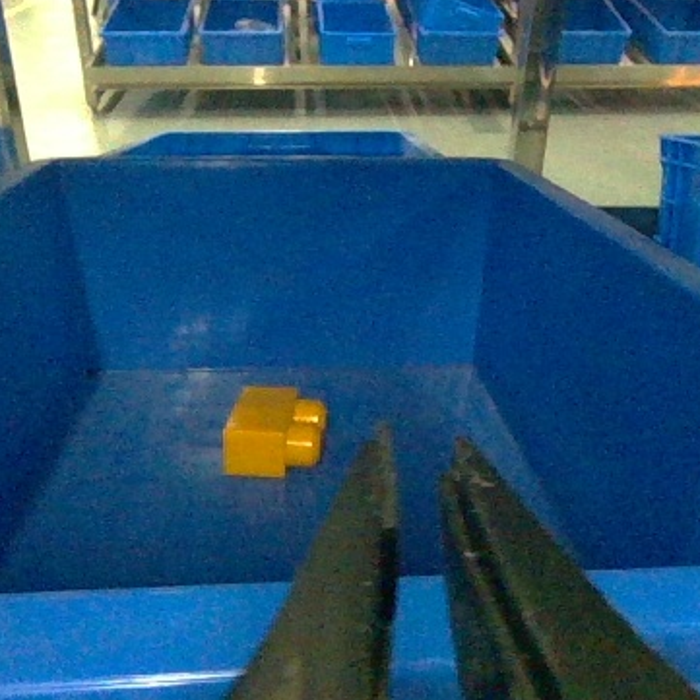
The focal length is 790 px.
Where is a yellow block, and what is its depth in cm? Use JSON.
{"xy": [272, 431], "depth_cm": 47.8}
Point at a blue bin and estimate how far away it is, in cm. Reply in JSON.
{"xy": [132, 636], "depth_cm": 13.1}
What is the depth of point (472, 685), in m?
0.09
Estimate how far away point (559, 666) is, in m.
0.07
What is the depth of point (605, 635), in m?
0.07
